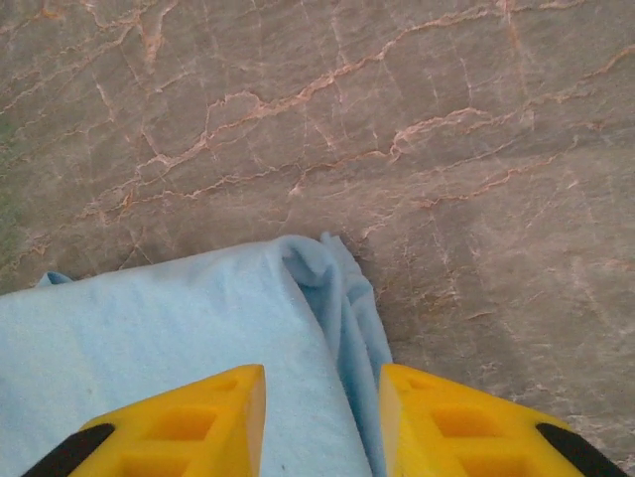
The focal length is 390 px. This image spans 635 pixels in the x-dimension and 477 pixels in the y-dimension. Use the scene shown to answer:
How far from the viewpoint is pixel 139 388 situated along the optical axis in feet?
0.572

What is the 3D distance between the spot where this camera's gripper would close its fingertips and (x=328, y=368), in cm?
5.2

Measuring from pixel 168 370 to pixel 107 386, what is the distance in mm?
37

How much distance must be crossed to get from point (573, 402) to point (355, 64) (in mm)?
163

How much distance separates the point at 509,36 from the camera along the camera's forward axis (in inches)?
5.92

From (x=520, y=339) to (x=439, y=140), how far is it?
0.086m

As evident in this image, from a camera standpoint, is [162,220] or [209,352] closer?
[209,352]

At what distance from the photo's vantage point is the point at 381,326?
16.5 centimetres

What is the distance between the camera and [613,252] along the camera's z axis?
14.3 cm

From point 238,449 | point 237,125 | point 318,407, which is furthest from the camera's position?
point 237,125

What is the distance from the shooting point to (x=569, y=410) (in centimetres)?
14.9

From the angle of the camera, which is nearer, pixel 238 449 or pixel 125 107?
pixel 238 449

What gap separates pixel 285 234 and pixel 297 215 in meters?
0.010

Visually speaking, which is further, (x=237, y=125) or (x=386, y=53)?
(x=237, y=125)

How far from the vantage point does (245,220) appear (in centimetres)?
18.5

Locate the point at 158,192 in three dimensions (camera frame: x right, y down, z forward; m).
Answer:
(-0.084, -0.022, 0.199)

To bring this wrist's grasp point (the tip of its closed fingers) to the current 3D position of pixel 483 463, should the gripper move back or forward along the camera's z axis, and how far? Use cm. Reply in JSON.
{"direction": "back", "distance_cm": 3.5}

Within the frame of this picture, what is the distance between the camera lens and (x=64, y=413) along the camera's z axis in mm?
191

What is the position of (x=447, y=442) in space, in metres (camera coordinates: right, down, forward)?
(0.019, 0.031, 0.058)

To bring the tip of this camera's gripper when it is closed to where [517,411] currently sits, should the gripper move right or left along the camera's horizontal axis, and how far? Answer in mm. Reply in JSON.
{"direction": "right", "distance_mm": 34}

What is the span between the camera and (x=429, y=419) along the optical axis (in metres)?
0.065

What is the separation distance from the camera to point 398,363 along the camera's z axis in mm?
167

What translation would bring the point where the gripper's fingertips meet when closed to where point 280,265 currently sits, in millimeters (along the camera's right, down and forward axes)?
(-16, -24, 50)

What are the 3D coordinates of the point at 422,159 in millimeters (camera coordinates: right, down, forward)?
(42, -31, 161)

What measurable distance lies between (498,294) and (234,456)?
0.125 meters

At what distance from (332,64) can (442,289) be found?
0.108m

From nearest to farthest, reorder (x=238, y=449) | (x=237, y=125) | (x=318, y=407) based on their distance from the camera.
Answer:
(x=238, y=449), (x=318, y=407), (x=237, y=125)
